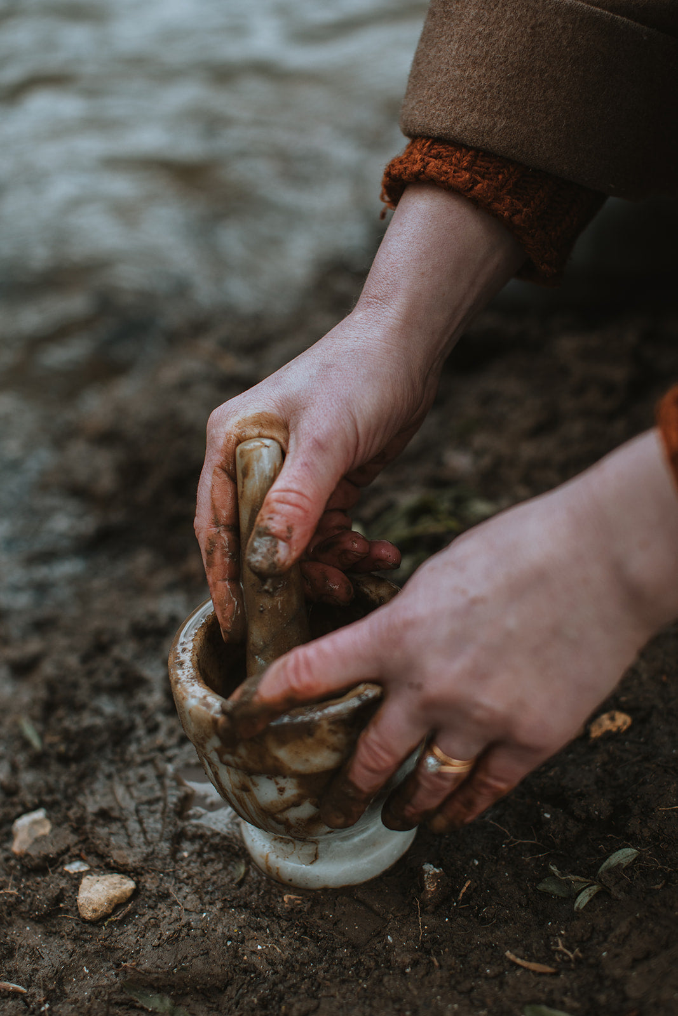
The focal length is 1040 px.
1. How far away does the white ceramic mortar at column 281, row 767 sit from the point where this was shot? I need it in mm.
395 millimetres
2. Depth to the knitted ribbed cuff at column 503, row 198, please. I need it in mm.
483 millimetres
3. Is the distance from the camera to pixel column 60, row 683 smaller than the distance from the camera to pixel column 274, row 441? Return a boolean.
false
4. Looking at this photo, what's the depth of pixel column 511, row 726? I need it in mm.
369 millimetres
